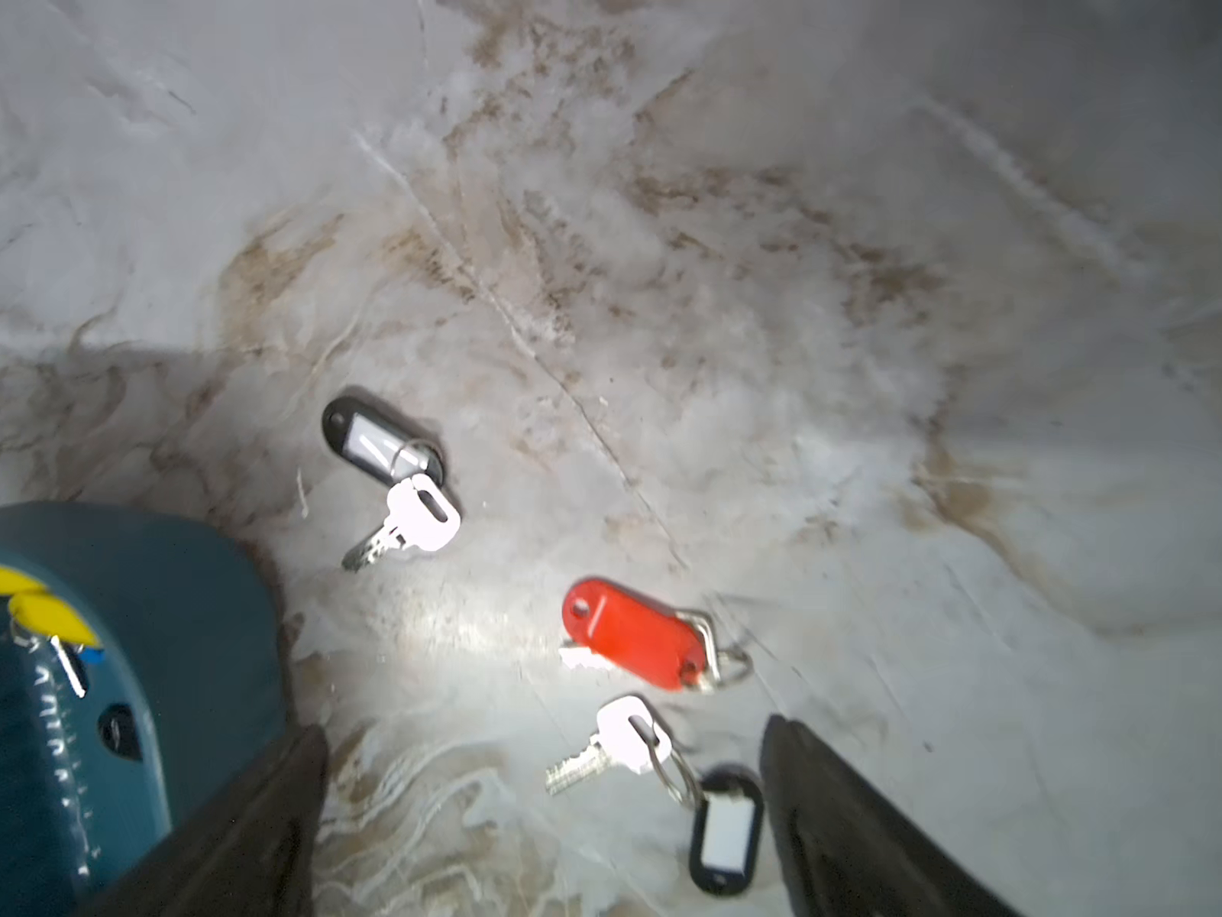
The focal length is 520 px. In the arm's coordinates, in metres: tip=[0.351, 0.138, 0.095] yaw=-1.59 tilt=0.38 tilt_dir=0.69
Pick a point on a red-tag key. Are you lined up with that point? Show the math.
Red-tag key: pixel (635, 633)
Going straight down, the gripper lands at: (611, 575)
Error right in the image ≈ 0.008 m
Error up in the image ≈ -0.016 m
Image right, in the arm's axes = (cos(yaw), sin(yaw)) = (cos(-1.59), sin(-1.59)) = (-0.019, -1.000)
Image up, in the arm's axes = (-sin(yaw), cos(yaw)) = (1.000, -0.019)
Move = error right * image right + error up * image up = 0.008 * (-0.019, -1.000) + (-0.016) * (1.000, -0.019) = (-0.016, -0.008) m
Goal = tip + move = (0.351, 0.138) + (-0.016, -0.008) = (0.335, 0.130) m
Length of the move = sqrt((-0.016)^2 + (-0.008)^2) = 0.018 m
Lined up (within 0.02 m)? 0.018 < 0.02, so yes
